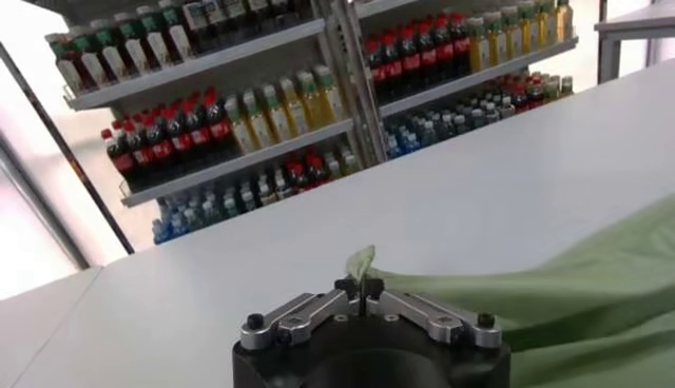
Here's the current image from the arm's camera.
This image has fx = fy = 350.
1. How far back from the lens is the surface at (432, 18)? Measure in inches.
About 55.1 inches.
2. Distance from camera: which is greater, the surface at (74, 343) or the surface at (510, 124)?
The surface at (510, 124), by depth.
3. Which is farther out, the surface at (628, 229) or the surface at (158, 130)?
The farther one is the surface at (158, 130).
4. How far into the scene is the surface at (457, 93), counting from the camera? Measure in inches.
I'd estimate 62.4 inches.
